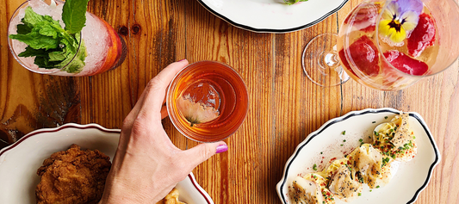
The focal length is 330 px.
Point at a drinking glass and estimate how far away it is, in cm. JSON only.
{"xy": [207, 102], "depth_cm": 33.4}
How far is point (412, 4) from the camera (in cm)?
26.5
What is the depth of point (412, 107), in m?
0.373
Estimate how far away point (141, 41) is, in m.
0.356
